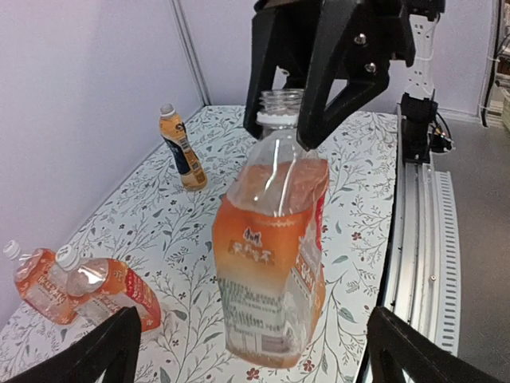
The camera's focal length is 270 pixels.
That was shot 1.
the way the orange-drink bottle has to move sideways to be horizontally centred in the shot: right.
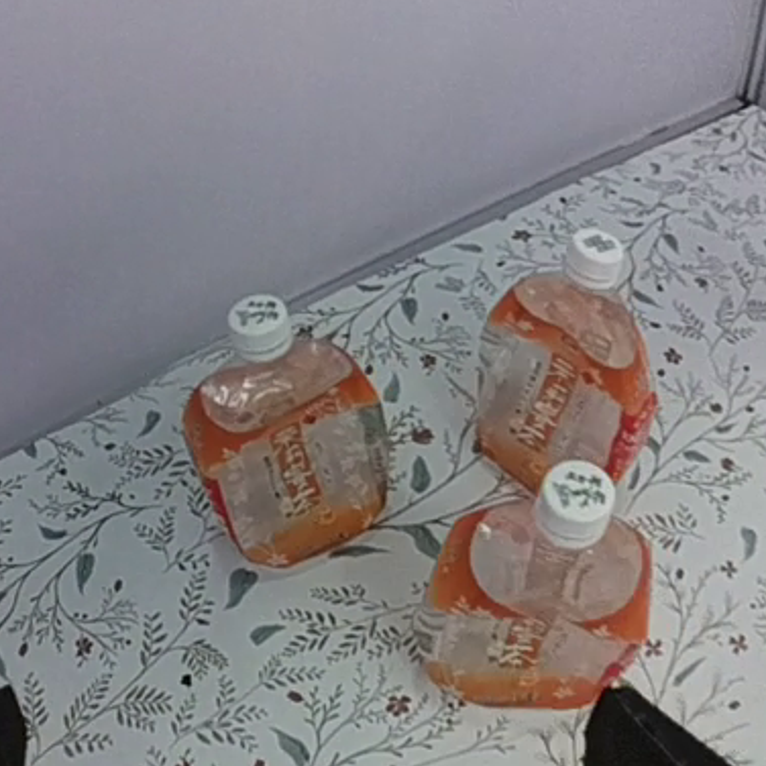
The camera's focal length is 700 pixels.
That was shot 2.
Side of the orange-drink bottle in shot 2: right.
